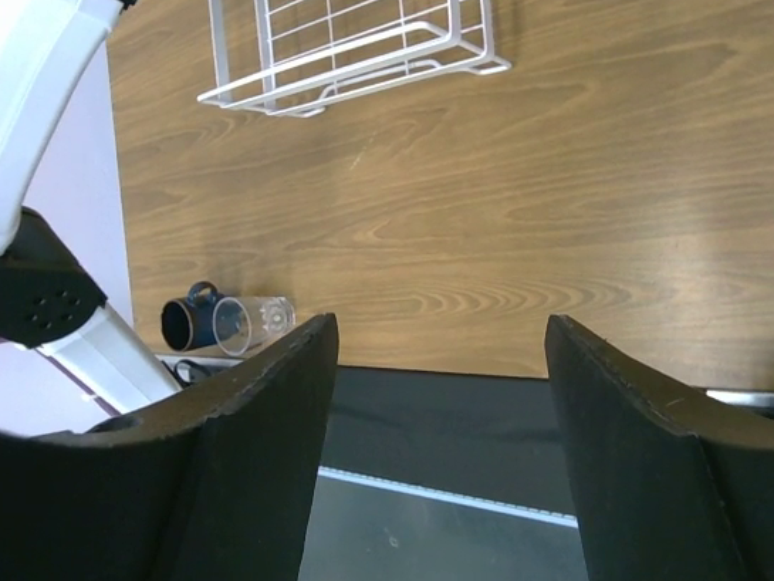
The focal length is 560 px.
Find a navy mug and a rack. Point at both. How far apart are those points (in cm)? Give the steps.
Navy mug: at (186, 318), depth ≈ 65.6 cm
Rack: at (372, 2), depth ≈ 53.9 cm
Difference in the image plane ≈ 40.0 cm
Depth difference = 65.6 - 53.9 = 11.7 cm
Distance = sqrt(difference in the image plane^2 + depth difference^2) = sqrt(40.0^2 + 11.7^2) = 41.7 cm
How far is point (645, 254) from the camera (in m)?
0.43
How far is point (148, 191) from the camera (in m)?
0.78
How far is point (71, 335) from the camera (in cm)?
41.2
